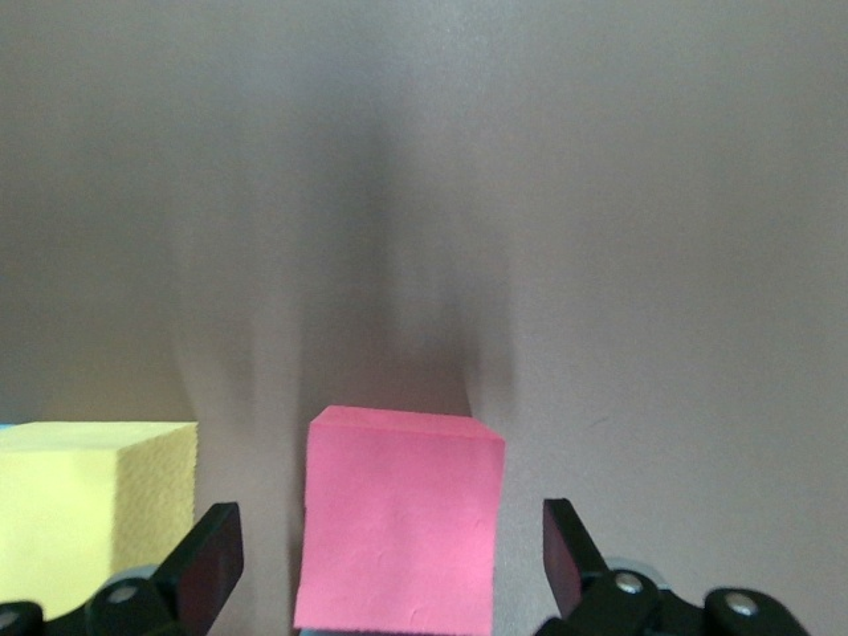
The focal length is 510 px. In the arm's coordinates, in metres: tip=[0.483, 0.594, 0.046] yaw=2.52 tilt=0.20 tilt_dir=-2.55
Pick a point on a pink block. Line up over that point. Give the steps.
Pink block: at (398, 517)
Spot straight below the gripper: (393, 506)
Gap right in the image: about 0.002 m
Gap up in the image: about 0.001 m
Image right, in the arm's axes = (cos(yaw), sin(yaw)) = (cos(2.52), sin(2.52)) = (-0.813, 0.582)
Image up, in the arm's axes = (-sin(yaw), cos(yaw)) = (-0.582, -0.813)
Move = gap right * image right + gap up * image up = 0.002 * (-0.813, 0.582) + 0.001 * (-0.582, -0.813) = (-0.002, 0.000) m
Target = tip + move = (0.483, 0.594) + (-0.002, 0.000) = (0.481, 0.594) m
Length of the move = sqrt((-0.002)^2 + 0.000^2) = 0.002 m
Lined up to begin with (within 0.02 m)? 0.002 < 0.02, so yes
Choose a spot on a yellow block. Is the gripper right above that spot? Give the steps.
Yellow block: at (94, 512)
Spot straight below the gripper: (393, 506)
Gap right in the image: about -0.085 m
Gap up in the image: about 0.004 m
Image right, in the arm's axes = (cos(yaw), sin(yaw)) = (cos(2.52), sin(2.52)) = (-0.813, 0.582)
Image up, in the arm's axes = (-sin(yaw), cos(yaw)) = (-0.582, -0.813)
Move = gap right * image right + gap up * image up = -0.085 * (-0.813, 0.582) + 0.004 * (-0.582, -0.813) = (0.067, -0.053) m
Target = tip + move = (0.483, 0.594) + (0.067, -0.053) = (0.550, 0.541) m
Length of the move = sqrt(0.067^2 + (-0.053)^2) = 0.085 m
Lined up (within 0.02 m)? 0.085 >= 0.02, so no
